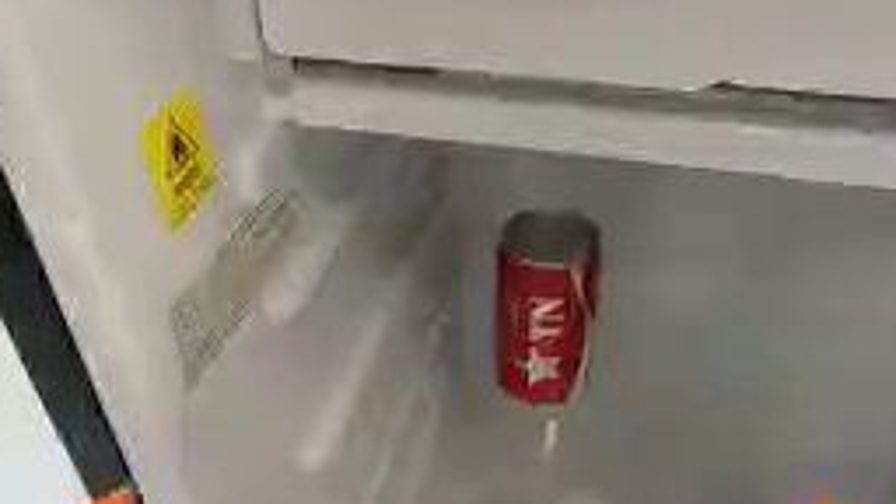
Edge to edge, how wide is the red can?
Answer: 5.1 cm
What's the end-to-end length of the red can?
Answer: 11.1 cm
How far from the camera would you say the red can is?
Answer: 44.0 cm
